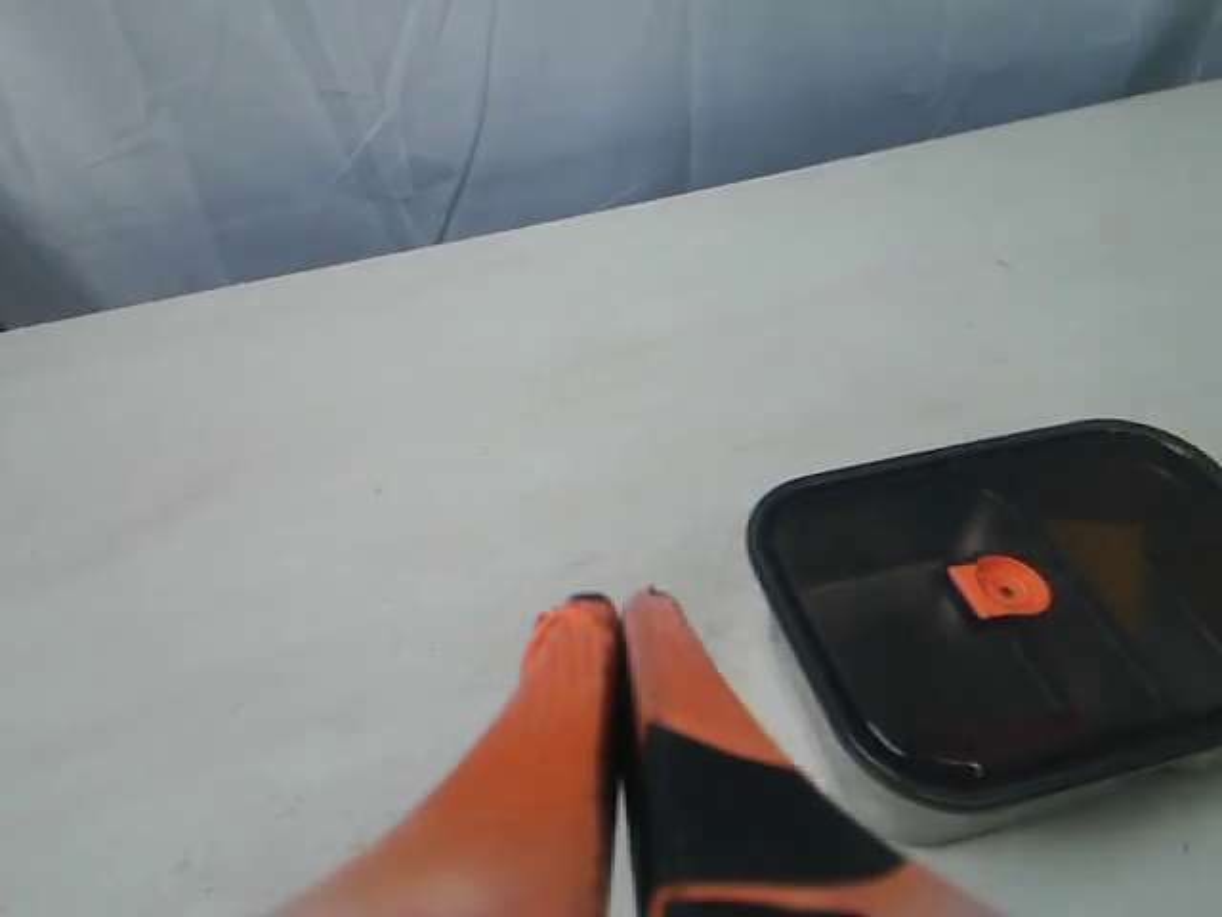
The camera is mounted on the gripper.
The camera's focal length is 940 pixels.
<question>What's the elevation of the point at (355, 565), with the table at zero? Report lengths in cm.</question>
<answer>Its height is 0.0 cm.</answer>
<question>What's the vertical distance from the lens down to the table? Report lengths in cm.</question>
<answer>The camera is at 36.7 cm.</answer>
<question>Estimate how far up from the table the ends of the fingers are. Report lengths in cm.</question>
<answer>I'd estimate 26.4 cm.</answer>
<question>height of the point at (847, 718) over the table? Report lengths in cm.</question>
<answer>Its height is 6.5 cm.</answer>
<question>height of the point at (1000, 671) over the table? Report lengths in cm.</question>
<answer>Its height is 1.6 cm.</answer>
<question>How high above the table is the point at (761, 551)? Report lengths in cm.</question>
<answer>Its height is 6.4 cm.</answer>
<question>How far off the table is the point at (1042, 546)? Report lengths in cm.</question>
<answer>Its height is 4.0 cm.</answer>
